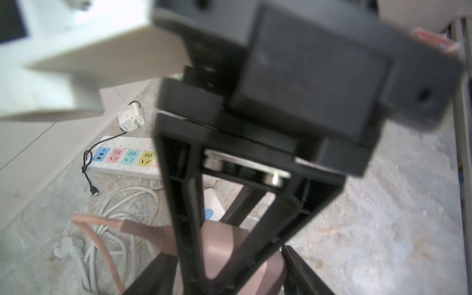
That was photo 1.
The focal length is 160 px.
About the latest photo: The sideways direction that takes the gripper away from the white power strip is right.
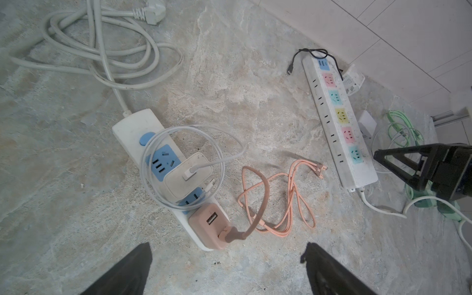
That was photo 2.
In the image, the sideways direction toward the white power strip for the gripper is right.
